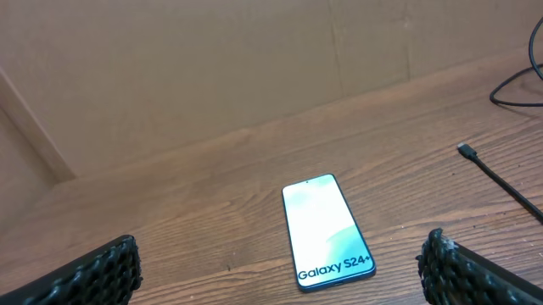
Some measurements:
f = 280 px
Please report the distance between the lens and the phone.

Approx. 30.0 centimetres

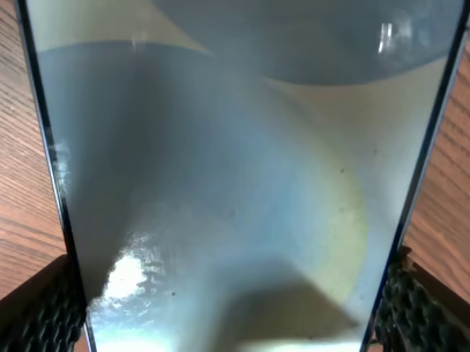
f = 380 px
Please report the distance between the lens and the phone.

Approx. 7.2 centimetres

